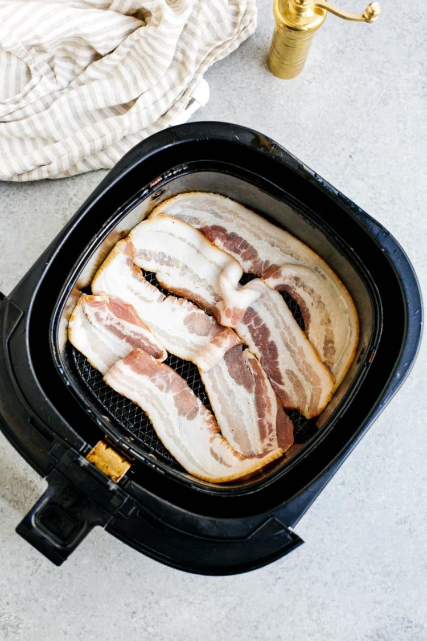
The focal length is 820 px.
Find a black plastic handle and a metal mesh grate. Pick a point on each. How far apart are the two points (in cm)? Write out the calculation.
Black plastic handle: pixel (61, 519), depth ≈ 48.9 cm
Metal mesh grate: pixel (138, 416), depth ≈ 58.4 cm
Gap across the image ≈ 6.2 cm
Depth gap = 58.4 - 48.9 = 9.5 cm
Straight-line distance = √(gap across the image² + depth gap²) = √(6.2² + 9.5²) = 11.3 cm
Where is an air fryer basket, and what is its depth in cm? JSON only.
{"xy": [277, 212], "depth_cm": 57.2}
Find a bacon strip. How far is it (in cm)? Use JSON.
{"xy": [278, 270], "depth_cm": 58.5}
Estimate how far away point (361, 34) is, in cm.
65.5
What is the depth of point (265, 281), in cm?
58.9
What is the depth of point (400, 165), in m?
0.648
